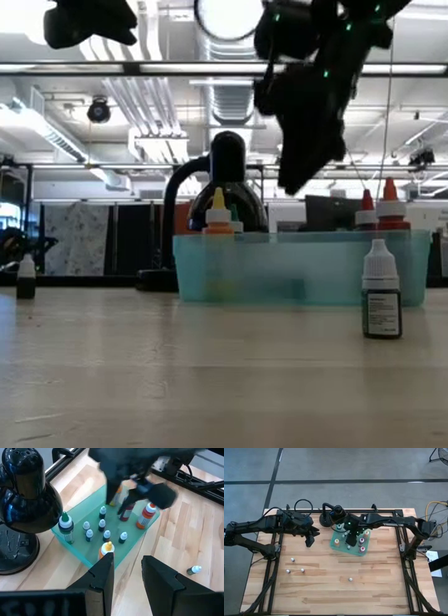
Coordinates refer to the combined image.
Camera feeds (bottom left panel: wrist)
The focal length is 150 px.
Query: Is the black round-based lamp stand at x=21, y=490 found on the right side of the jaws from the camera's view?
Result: No
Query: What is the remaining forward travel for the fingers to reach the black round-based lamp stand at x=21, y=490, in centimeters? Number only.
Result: 16
